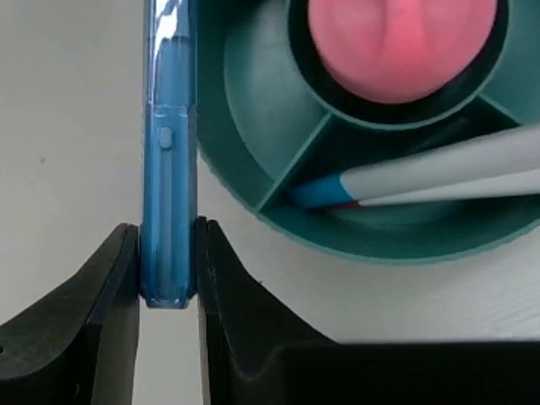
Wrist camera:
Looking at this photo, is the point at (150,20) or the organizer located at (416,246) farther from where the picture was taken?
organizer located at (416,246)

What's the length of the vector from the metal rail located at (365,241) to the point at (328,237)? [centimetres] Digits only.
no metal rail in this image

